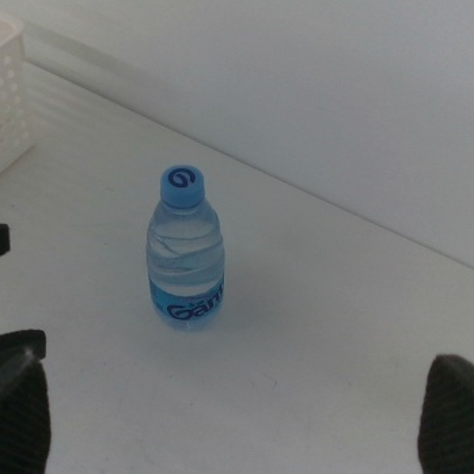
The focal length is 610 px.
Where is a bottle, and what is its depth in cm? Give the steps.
Position in the image: (185, 239)
Edge pixels: (147, 247), (223, 247)
Apparent size = 223 − 147 = 76 px
Real size ≈ 6.0 cm
Depth = focal length × real size ÷ apparent size = 610 × 6.0 ÷ 76 = 48.2 cm
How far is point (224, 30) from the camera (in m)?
0.580
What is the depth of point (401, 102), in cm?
52.1
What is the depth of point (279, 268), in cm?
59.4
